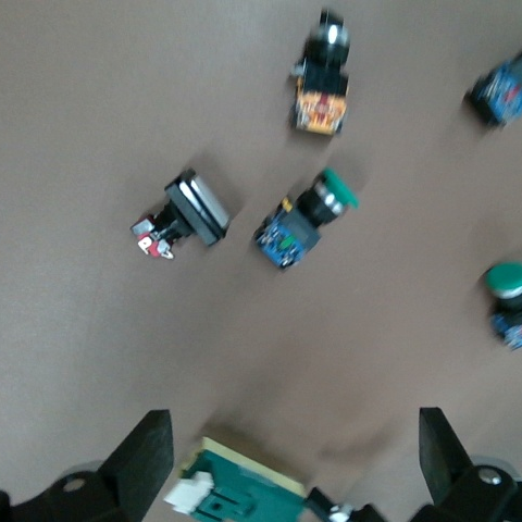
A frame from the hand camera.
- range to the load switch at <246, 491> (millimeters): 366
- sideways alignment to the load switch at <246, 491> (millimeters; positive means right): -55
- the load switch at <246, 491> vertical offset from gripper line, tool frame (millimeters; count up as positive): -162
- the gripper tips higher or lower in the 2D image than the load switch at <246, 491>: higher
